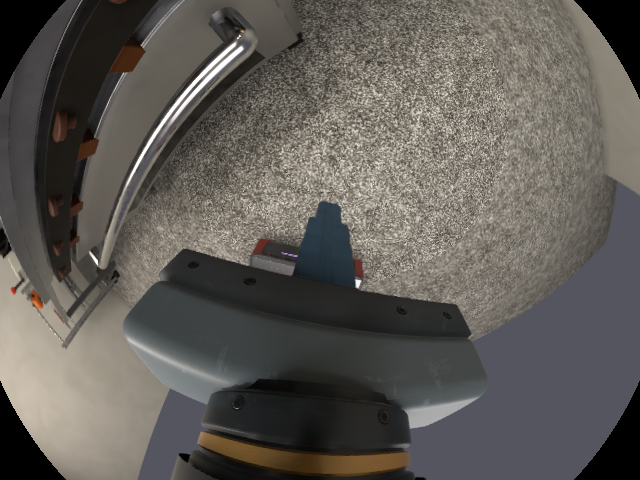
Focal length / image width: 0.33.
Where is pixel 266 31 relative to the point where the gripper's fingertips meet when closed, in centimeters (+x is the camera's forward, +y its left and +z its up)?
(11.7, 13.9, 48.6)

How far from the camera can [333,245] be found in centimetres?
12.8

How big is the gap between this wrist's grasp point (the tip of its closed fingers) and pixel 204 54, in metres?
0.459

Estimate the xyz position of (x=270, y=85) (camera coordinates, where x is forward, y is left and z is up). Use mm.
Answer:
(682, 202, 630)

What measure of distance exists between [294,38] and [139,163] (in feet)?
1.817

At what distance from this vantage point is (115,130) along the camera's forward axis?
258 millimetres

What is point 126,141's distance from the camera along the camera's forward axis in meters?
0.330

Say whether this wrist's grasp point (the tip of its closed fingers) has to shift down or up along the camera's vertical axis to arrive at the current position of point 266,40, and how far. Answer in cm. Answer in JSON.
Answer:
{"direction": "up", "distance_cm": 50.2}

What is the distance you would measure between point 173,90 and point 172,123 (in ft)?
0.568

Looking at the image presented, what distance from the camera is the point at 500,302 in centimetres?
123.4

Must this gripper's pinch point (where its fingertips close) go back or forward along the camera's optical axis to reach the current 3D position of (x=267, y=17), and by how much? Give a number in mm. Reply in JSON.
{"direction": "forward", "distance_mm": 61}

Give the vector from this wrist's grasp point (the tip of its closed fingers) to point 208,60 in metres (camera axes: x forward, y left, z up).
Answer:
(0.001, 0.179, 0.251)

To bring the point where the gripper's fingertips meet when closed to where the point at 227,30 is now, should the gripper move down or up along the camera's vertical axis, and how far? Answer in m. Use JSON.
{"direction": "up", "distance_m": 0.289}

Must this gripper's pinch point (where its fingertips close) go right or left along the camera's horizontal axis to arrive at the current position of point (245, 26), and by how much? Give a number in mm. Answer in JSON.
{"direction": "left", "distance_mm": 119}

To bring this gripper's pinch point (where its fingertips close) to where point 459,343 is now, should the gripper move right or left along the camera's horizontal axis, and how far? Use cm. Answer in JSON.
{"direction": "right", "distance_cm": 4.6}

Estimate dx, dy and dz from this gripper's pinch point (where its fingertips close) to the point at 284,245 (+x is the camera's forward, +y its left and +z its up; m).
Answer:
(0.790, 0.177, -0.052)

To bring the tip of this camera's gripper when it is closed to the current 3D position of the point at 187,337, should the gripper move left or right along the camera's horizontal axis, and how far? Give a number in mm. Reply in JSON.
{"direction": "left", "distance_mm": 43}

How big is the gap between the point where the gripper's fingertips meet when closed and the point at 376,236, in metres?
0.856

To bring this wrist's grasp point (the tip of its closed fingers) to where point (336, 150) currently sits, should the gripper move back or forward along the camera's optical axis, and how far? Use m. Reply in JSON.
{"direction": "forward", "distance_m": 0.612}

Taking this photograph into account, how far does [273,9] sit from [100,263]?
100.6cm
